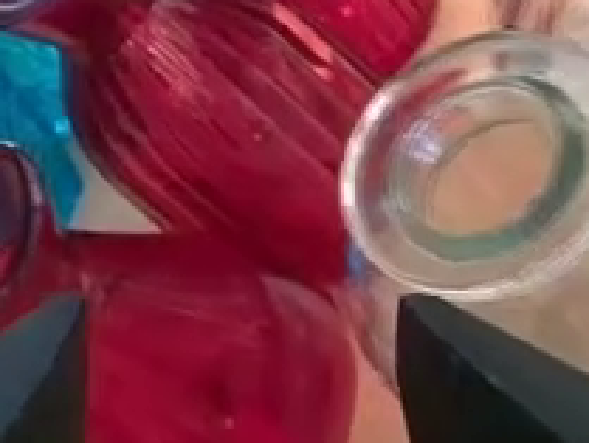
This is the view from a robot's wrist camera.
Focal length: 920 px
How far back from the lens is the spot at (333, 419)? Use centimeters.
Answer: Roughly 20.3 cm from the viewpoint.
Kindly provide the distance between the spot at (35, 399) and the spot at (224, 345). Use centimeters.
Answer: Roughly 11.1 cm.
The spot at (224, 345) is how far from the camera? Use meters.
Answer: Roughly 0.186 m from the viewpoint.
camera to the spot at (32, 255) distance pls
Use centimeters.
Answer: Around 15.5 cm.
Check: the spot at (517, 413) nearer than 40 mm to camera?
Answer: No
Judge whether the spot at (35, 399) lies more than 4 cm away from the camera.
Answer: Yes
